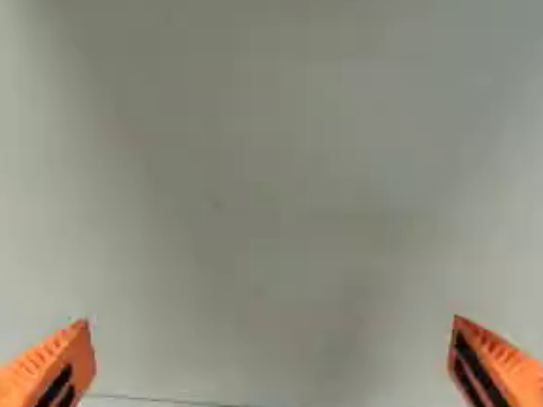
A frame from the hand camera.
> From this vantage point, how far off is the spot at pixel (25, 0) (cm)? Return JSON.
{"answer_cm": 22.8}
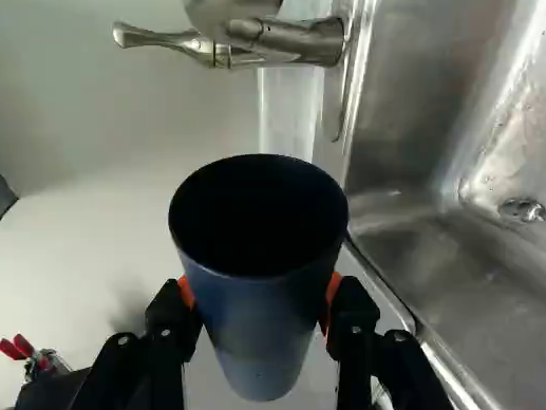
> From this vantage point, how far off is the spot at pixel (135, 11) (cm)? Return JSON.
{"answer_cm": 34.6}
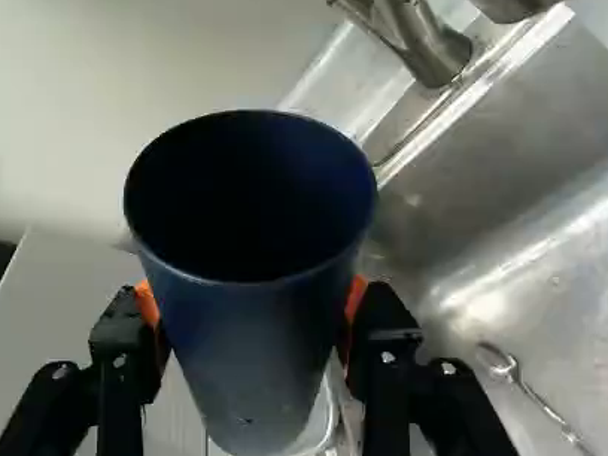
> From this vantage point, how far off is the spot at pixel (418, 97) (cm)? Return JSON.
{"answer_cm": 40.5}
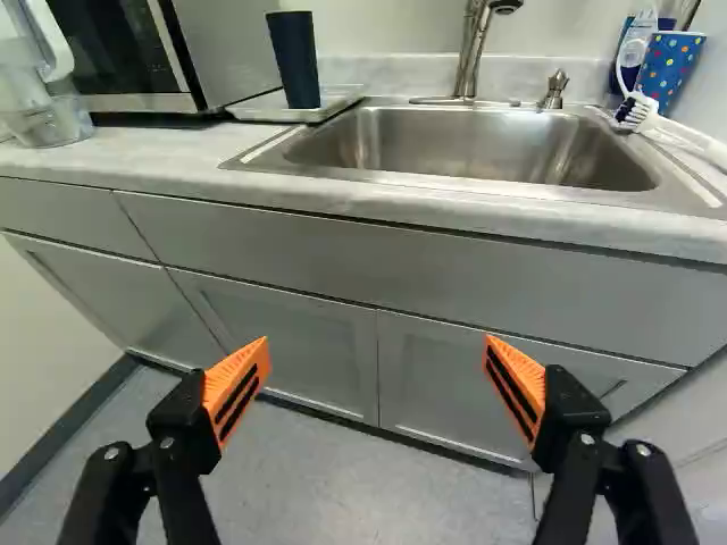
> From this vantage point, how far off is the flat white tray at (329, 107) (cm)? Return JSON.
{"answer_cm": 54.1}
